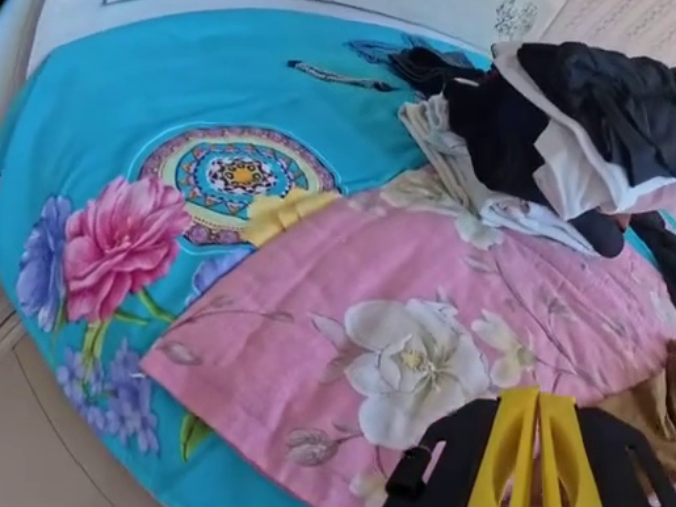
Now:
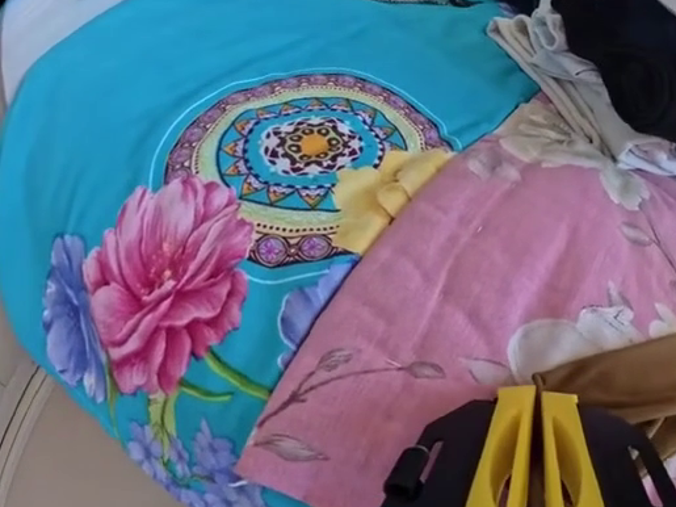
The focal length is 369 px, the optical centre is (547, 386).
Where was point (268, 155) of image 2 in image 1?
[210, 176]
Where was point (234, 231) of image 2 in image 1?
[178, 218]
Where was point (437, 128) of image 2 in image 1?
[334, 178]
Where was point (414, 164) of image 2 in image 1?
[310, 199]
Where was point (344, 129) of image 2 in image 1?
[266, 169]
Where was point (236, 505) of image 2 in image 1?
[129, 420]
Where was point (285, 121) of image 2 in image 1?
[226, 156]
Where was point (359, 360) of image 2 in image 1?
[237, 304]
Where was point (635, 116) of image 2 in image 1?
[487, 176]
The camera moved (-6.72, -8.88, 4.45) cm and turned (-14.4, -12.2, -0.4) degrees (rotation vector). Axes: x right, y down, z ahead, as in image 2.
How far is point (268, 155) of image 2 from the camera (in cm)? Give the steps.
Match in image 1: (210, 176)
Lens distortion: too large to triangulate
Estimated depth: about 15.9 cm
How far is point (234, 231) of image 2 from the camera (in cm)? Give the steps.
Match in image 1: (178, 218)
Lens distortion: too large to triangulate
Estimated depth: about 14.0 cm
